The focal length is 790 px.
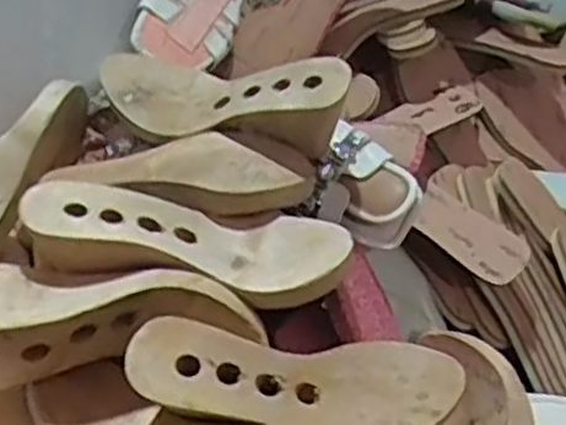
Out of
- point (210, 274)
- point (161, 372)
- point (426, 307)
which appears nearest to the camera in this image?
point (161, 372)

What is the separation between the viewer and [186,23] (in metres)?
0.749

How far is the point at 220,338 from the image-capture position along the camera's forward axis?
1.752ft

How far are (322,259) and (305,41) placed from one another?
262 millimetres

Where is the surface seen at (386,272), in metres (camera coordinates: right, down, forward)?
(0.091, 0.053, 0.695)

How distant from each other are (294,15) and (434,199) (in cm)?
22.4

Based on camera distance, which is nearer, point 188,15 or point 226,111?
point 226,111

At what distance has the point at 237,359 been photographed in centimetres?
53.6

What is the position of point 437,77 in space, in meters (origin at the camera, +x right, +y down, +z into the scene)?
(0.147, -0.128, 0.748)

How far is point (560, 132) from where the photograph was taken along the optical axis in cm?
79.9

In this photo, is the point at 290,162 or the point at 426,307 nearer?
the point at 290,162

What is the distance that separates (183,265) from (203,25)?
0.951 feet

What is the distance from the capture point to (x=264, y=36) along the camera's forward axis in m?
0.785

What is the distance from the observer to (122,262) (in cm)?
55.8

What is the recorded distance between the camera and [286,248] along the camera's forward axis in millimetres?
603

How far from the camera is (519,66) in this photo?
2.486ft

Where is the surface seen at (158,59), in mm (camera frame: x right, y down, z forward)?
(-111, -137, 715)

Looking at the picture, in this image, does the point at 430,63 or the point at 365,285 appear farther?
the point at 430,63

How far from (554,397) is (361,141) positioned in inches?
10.92

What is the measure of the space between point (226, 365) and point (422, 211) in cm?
24.2

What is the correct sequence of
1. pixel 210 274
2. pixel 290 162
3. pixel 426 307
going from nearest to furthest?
1. pixel 210 274
2. pixel 290 162
3. pixel 426 307

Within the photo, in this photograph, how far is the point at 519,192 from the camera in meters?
0.691

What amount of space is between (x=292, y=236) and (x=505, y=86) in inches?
12.42
